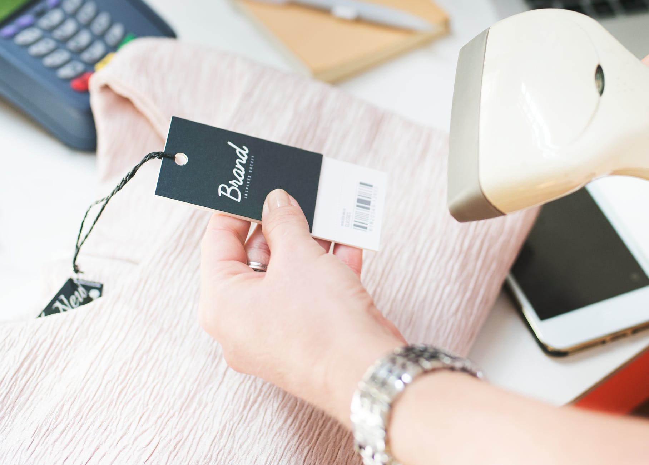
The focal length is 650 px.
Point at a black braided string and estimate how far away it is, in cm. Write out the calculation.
Location: (105, 202)
Edges: (72, 269), (152, 152)
Span in pixels = sqrt((152 - 72)**2 + (269 - 152)**2) = 142 px
Real span ~ 7.0 cm
Depth = focal length * real span / span in pixels = 650 * 7.0 / 142 = 32.0 cm
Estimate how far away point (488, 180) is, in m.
0.286
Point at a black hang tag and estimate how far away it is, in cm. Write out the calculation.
Location: (235, 171)
Edges: (162, 160), (318, 182)
Span in pixels = sqrt((318 - 162)**2 + (182 - 160)**2) = 158 px
Real span ~ 7.8 cm
Depth = focal length * real span / span in pixels = 650 * 7.8 / 158 = 32.1 cm
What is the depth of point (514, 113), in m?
0.280
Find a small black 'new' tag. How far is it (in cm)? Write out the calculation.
Location: (73, 296)
Edges: (38, 315), (102, 284)
Span in pixels = sqrt((102 - 38)**2 + (315 - 284)**2) = 71 px
Real span ~ 3.7 cm
Depth = focal length * real span / span in pixels = 650 * 3.7 / 71 = 33.9 cm
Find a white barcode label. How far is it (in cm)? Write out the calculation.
Location: (350, 204)
Edges: (345, 162), (355, 246)
Span in pixels = sqrt((355 - 345)**2 + (246 - 162)**2) = 85 px
Real span ~ 4.4 cm
Depth = focal length * real span / span in pixels = 650 * 4.4 / 85 = 33.6 cm
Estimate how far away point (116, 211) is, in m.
0.401
